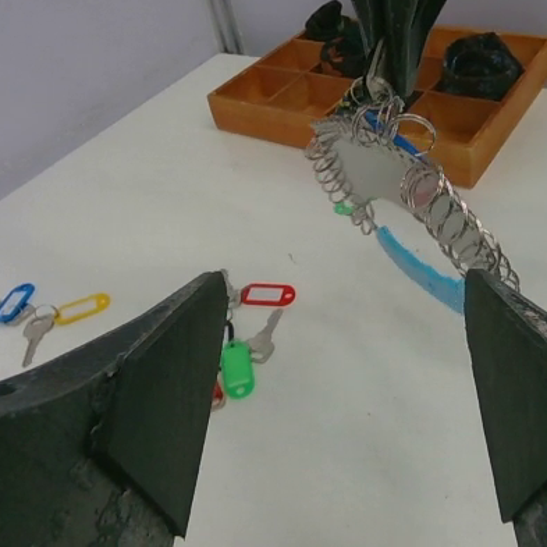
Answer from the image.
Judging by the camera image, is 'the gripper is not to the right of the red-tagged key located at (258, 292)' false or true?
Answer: false
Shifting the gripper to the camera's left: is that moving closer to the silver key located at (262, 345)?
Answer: yes
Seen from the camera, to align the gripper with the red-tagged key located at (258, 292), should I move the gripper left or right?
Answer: left
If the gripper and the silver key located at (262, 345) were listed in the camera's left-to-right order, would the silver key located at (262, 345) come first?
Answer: yes
